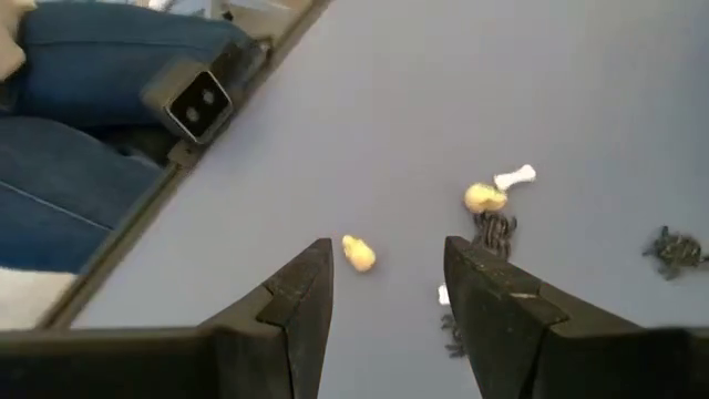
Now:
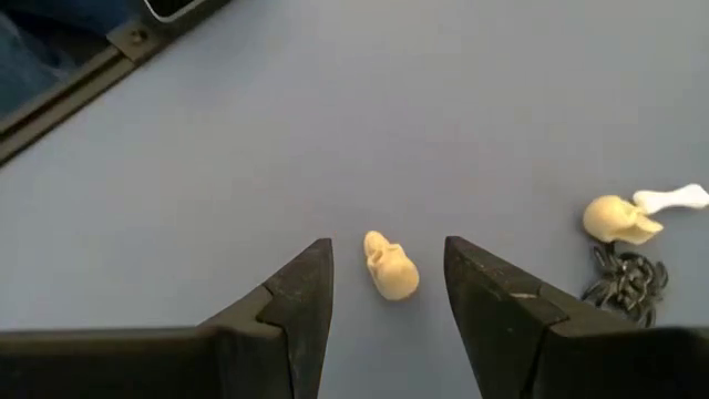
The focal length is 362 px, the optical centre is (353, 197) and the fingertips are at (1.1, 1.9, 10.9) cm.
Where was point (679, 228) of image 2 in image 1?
[525, 195]
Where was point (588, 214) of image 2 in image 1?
[467, 197]
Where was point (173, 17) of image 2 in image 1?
[204, 139]
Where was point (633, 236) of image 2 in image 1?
[494, 206]
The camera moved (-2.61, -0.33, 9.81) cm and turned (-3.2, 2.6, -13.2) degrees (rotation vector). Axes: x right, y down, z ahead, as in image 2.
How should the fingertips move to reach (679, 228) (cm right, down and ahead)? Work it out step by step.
In image 1: (525, 195)
Lens distortion: small
With the camera's turn undone = (525, 195) rotated by (3.2, -2.6, 13.2) degrees = (504, 212)
Parallax in x = 504 - 679 = -175 px
Pixels from centre = 504 - 353 = 151 px
Depth = (focal length * move right - pixels from centre * move ahead) / parallax = (362 * (-2.61) - 151 * 9.81) / (-175) = (-944.82 - 1481.31) / (-175) = -2426.13 / (-175) = 13.9 cm
Right of the camera: about 12.7 cm
Down from the camera: about 1.2 cm
Offset = (right, down, depth) - fingertips = (12.7, 1.2, 13.9) - (1.1, 1.9, 10.9) = (11.6, -0.7, 3.0) cm
Is that point where the fingertips would close? no
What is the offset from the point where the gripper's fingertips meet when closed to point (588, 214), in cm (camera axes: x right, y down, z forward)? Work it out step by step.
In image 1: (467, 197)
Lens distortion: small
With the camera's turn undone = (467, 197) rotated by (3.2, -2.6, 13.2) degrees = (449, 201)
Parallax in x = 449 - 588 = -139 px
Pixels from centre = 449 - 353 = 96 px
Depth = (focal length * move right - pixels from centre * move ahead) / parallax = (362 * (-2.61) - 96 * 9.81) / (-139) = (-944.82 - 941.76) / (-139) = -1886.58 / (-139) = 13.6 cm
Right of the camera = (x - centre x) * depth / focal length = (588 - 353) * 13.6 / 362 = 8.8 cm
Down from the camera = (y - centre y) * depth / focal length = (214 - 197) * 13.6 / 362 = 0.6 cm
Offset = (right, down, depth) - fingertips = (8.8, 0.6, 13.6) - (1.1, 1.9, 10.9) = (7.7, -1.3, 2.7) cm
Is that point where the fingertips would close? no
